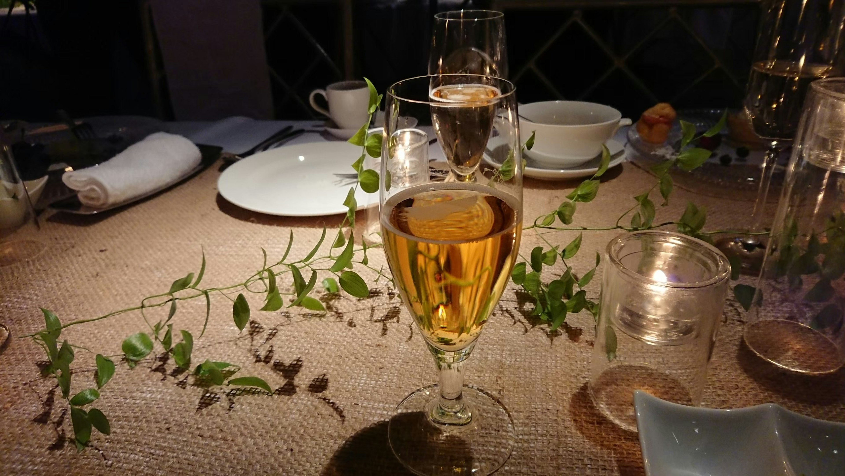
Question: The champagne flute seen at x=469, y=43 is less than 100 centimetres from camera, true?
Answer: Yes

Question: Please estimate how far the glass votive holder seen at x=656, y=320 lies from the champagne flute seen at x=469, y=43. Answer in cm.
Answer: 27.9 centimetres

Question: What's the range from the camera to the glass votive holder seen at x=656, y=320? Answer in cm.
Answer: 37.3 centimetres

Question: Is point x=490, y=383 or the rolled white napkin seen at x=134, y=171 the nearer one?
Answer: Point x=490, y=383

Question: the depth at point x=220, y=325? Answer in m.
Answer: 0.443 metres

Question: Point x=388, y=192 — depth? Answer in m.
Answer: 0.359 metres

